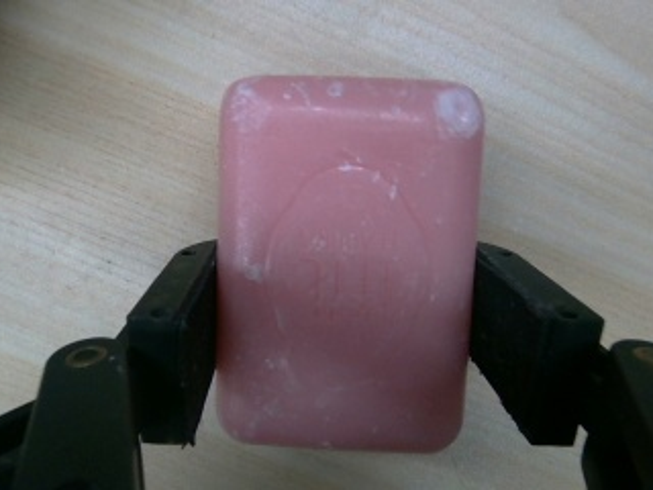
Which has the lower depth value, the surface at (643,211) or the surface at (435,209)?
The surface at (435,209) is the nearer one.
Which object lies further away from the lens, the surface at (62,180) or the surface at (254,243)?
I'd go with the surface at (62,180).
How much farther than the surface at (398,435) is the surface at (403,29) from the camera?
The surface at (403,29) is farther by 2.5 centimetres.
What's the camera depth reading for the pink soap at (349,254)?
7.9 centimetres, roughly.
